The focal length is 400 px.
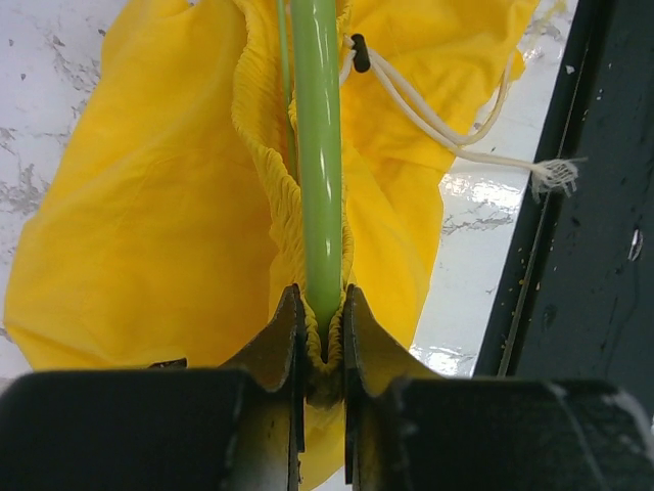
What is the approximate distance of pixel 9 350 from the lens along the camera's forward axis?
10.53 inches

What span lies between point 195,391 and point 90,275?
0.23m

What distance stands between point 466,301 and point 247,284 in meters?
0.16

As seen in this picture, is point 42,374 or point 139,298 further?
point 139,298

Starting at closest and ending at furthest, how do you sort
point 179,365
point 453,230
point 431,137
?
1. point 179,365
2. point 431,137
3. point 453,230

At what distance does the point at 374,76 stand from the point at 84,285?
20.5cm

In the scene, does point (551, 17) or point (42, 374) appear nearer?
point (42, 374)

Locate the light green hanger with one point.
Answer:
[318,153]

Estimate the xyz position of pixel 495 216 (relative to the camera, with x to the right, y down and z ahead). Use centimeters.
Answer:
(11.9, -2.2, 29.3)

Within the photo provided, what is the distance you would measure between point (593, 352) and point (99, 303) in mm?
338

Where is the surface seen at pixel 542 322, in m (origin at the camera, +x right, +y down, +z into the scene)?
(0.156, 0.056, 0.297)

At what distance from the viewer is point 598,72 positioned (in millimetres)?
297

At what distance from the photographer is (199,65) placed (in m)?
0.23

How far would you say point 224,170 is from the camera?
241 millimetres

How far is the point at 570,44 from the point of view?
0.30 m

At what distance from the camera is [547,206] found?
0.977 feet

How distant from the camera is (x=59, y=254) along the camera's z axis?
22.3 cm

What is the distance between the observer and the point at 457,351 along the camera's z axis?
29.3 cm
